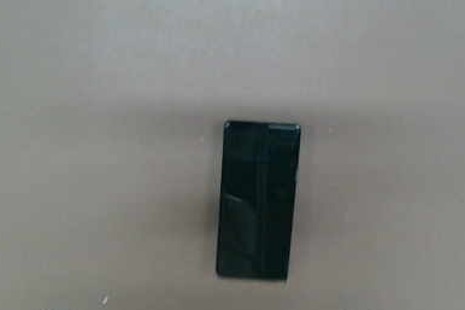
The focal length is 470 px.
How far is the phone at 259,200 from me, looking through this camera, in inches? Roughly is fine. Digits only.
18

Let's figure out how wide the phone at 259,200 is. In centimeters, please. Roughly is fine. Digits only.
7

